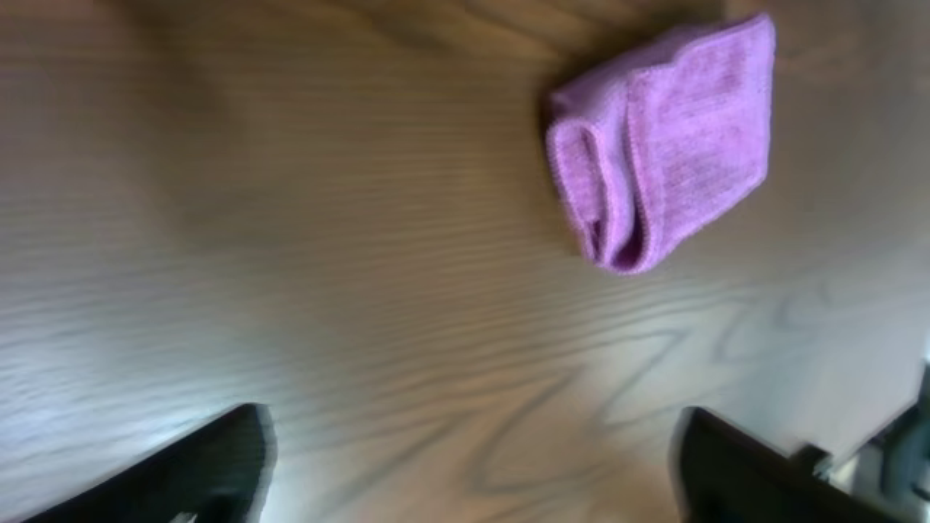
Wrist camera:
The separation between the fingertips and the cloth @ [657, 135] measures 204 mm.
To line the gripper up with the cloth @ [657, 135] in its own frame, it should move 98 mm to the right and 24 mm up.
